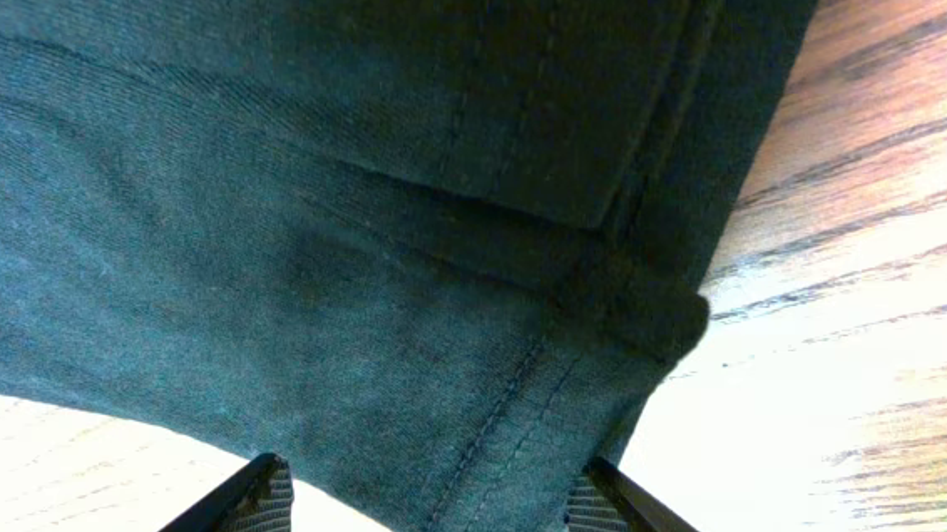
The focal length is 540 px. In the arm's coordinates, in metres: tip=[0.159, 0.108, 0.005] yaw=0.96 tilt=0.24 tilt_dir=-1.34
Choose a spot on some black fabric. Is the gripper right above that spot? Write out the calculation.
Black fabric: at (312, 218)
Spot straight below the gripper: (434, 450)
Offset right in the image ≈ -0.021 m
Offset up in the image ≈ 0.043 m
Image right, in the arm's axes = (cos(yaw), sin(yaw)) = (cos(0.96), sin(0.96)) = (0.574, 0.819)
Image up, in the arm's axes = (-sin(yaw), cos(yaw)) = (-0.819, 0.574)
Move = offset right * image right + offset up * image up = -0.021 * (0.574, 0.819) + 0.043 * (-0.819, 0.574) = (-0.047, 0.007) m
Target = tip + move = (0.159, 0.108) + (-0.047, 0.007) = (0.112, 0.115) m
Length of the move = sqrt((-0.047)^2 + 0.007^2) = 0.048 m
Lined up (within 0.02 m)? 0.048 >= 0.02, so no
